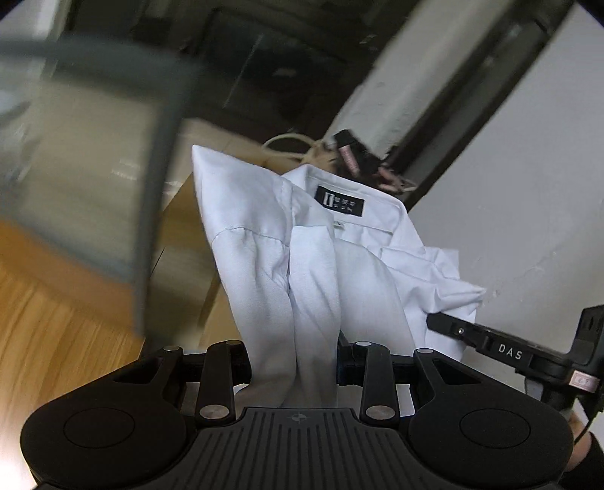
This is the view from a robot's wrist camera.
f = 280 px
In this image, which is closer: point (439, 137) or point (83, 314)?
point (83, 314)
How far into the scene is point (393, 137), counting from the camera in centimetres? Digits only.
82.6
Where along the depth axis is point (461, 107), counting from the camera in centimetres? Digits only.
62.9
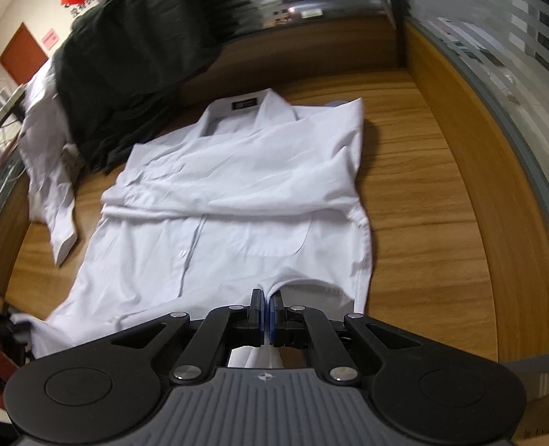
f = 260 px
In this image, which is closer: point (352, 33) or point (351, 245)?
point (351, 245)
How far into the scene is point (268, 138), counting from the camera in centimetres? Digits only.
42.5
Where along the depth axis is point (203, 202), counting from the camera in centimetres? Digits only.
40.8
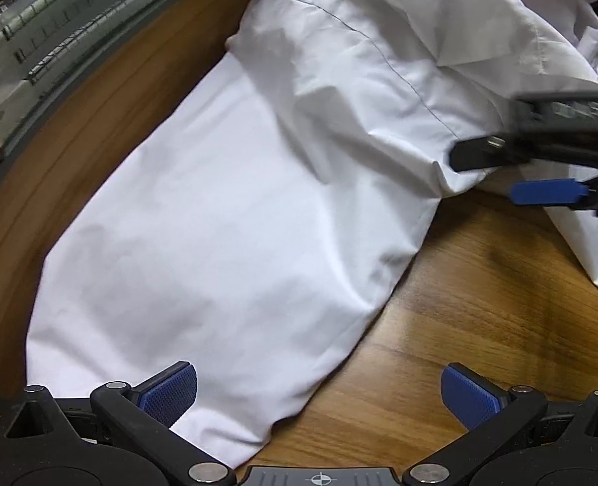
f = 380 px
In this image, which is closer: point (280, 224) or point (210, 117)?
point (280, 224)
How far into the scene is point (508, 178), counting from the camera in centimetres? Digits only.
28.5
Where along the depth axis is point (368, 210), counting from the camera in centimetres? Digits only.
25.4
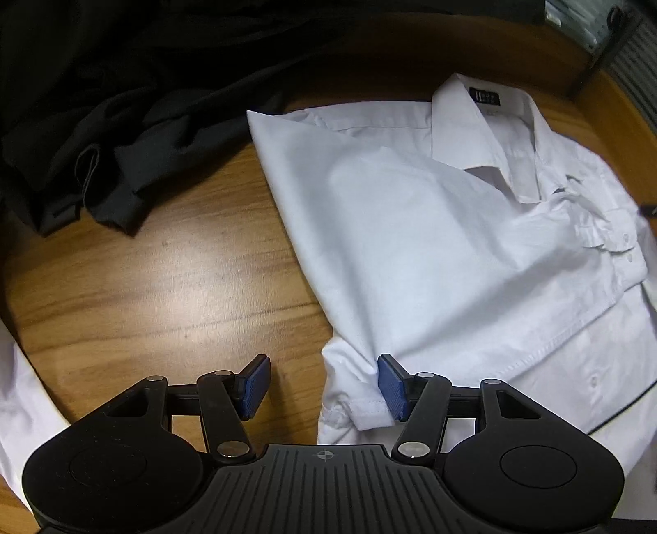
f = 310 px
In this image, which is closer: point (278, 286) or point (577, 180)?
point (278, 286)
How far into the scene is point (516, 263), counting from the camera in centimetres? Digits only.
18.8
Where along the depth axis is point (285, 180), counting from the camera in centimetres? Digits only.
17.7
